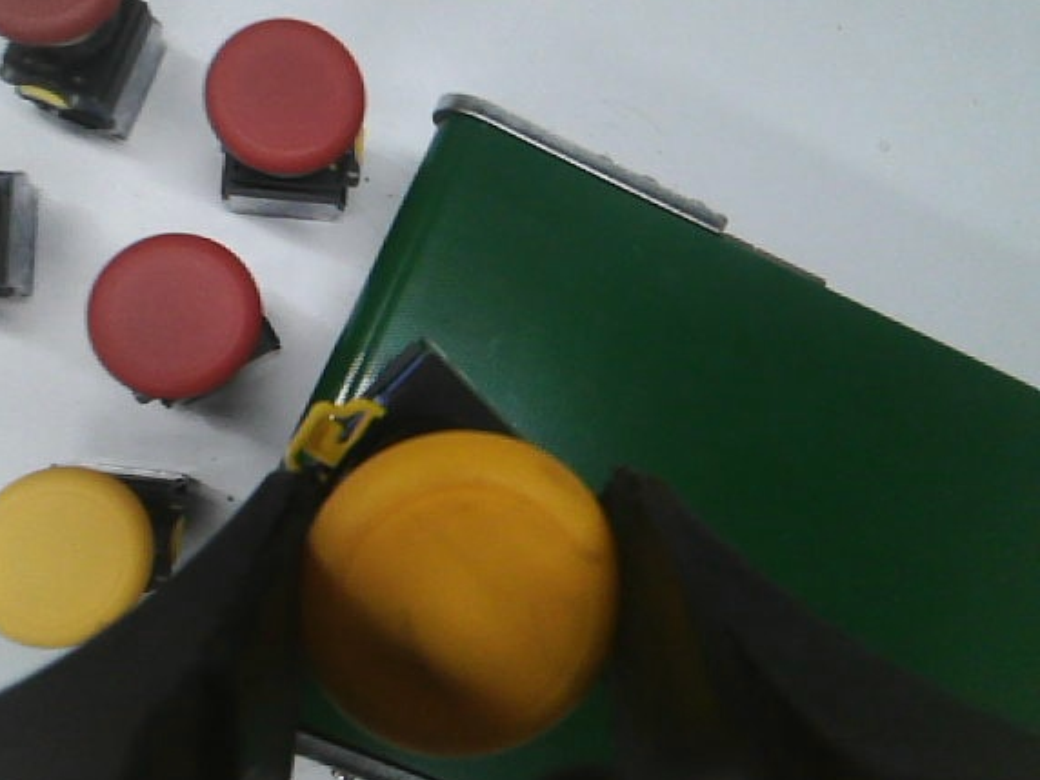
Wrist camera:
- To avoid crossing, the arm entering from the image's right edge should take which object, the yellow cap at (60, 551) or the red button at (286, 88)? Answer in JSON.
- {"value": "the red button"}
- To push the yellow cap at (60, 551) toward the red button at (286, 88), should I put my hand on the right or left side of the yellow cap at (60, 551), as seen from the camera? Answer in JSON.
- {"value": "left"}
